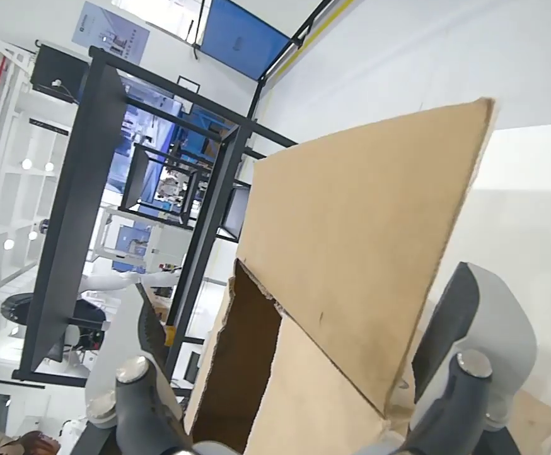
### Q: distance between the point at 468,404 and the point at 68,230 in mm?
876 millimetres

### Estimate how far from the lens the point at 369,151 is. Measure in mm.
147 millimetres

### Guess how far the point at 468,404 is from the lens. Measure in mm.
57 millimetres

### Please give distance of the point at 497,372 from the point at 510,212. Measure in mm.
218 millimetres

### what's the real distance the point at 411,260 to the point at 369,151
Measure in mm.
66 millimetres

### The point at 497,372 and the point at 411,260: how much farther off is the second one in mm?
38 millimetres

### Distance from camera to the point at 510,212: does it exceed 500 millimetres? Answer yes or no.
no

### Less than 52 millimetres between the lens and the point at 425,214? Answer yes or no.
no

